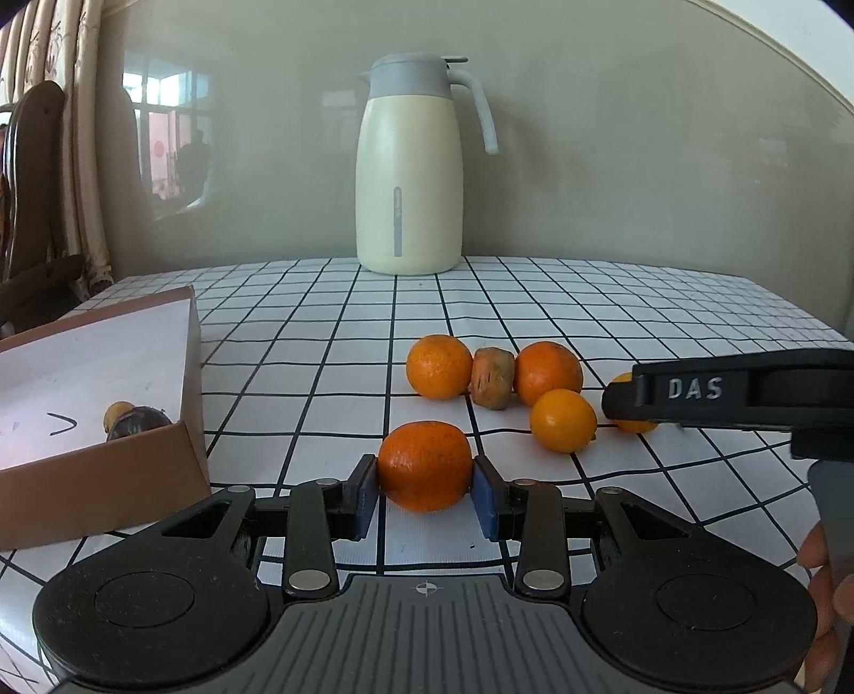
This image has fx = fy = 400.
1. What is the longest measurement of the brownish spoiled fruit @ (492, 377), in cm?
3.4
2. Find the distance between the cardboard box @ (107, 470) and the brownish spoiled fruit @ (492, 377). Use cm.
19.1
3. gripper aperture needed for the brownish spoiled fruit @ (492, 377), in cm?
2.3
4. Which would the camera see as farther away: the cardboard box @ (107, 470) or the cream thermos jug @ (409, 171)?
cream thermos jug
